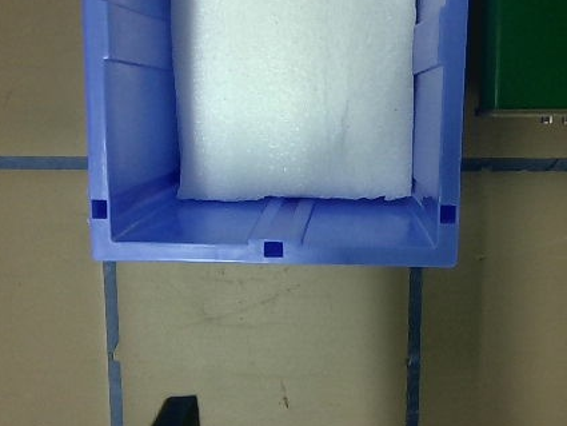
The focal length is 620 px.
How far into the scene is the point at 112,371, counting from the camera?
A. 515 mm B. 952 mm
A
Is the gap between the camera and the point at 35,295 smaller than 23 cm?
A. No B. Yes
A
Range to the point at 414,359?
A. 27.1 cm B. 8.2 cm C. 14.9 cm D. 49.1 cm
D
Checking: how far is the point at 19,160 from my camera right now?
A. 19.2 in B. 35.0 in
A
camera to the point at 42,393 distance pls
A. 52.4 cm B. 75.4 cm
A
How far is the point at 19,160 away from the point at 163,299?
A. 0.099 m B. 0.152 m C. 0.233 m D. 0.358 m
B
